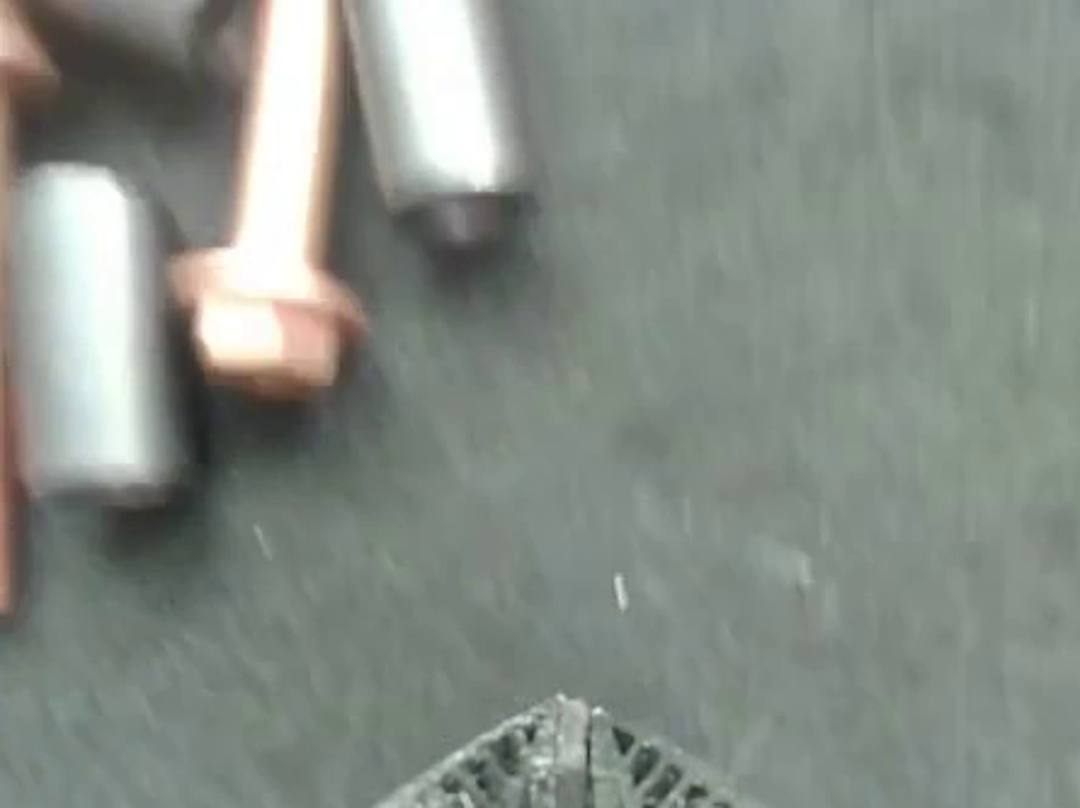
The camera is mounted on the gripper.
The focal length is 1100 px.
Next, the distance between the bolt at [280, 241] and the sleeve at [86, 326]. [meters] The 3D distance between the bolt at [280, 241] and the sleeve at [86, 326] comes to 0.025 m.
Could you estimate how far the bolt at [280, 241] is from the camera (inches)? The distance from the camera to the bolt at [280, 241] is 5.3 in.
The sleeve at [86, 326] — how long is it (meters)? Based on the photo, the length of the sleeve at [86, 326] is estimated at 0.041 m.
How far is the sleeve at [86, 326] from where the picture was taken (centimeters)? The camera is separated from the sleeve at [86, 326] by 13.2 cm.
